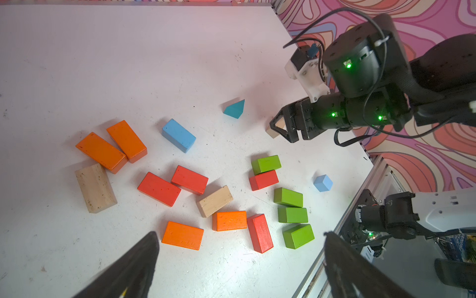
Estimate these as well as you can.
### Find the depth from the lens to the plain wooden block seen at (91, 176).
23.7cm.

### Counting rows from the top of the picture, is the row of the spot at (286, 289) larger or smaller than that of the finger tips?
Larger.

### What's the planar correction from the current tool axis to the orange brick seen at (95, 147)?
21.7cm to the left and 2.6cm down.

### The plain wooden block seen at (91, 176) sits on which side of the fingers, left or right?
Left.

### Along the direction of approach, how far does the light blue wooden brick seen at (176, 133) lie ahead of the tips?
22.9cm.

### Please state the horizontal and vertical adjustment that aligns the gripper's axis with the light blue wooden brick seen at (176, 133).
11.9cm to the left and 3.5cm down.

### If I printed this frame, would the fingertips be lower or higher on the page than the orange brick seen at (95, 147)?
Lower.

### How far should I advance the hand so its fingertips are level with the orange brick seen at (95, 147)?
16.0cm.

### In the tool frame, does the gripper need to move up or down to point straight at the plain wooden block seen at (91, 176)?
Down.

